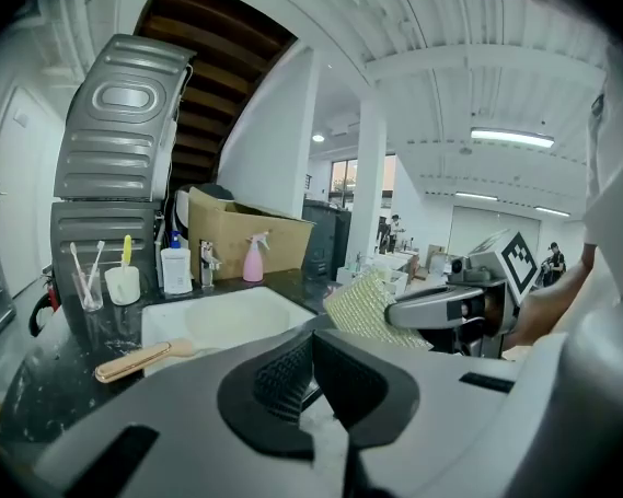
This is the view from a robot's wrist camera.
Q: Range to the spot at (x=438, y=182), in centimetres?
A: about 424.0 centimetres
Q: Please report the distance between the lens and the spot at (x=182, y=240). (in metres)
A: about 1.201 metres
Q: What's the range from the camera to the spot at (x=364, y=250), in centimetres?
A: about 172.5 centimetres
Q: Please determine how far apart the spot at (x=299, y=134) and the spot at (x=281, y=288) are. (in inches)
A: about 43.1 inches
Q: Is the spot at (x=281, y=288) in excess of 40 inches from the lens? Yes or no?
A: no
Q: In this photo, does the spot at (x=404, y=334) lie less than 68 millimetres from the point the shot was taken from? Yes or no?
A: no
